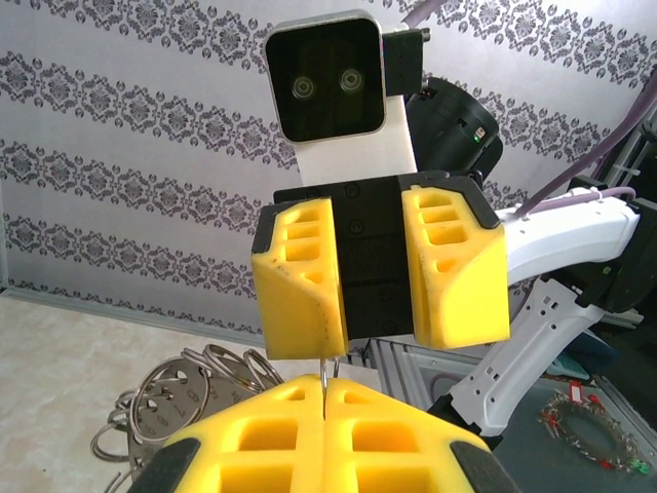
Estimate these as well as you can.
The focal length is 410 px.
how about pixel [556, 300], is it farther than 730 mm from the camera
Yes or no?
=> no
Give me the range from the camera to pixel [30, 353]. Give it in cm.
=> 58.1
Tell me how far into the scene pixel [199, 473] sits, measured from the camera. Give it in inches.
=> 2.2
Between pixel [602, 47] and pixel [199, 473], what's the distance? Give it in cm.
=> 79.3
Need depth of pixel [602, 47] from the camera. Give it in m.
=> 0.614
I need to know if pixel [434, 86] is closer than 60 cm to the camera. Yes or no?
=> yes
